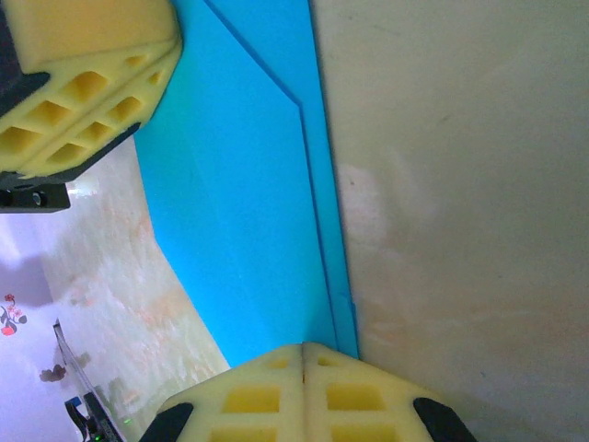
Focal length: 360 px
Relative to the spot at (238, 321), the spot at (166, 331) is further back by 61 mm.
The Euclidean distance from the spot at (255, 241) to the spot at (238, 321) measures 34 mm.
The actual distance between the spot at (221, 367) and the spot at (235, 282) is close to 49 mm.
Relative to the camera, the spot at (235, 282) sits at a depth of 111 mm.
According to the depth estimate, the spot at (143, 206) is 158 mm from the camera.
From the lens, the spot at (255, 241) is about 97 mm away.
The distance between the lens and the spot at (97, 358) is 368 mm.
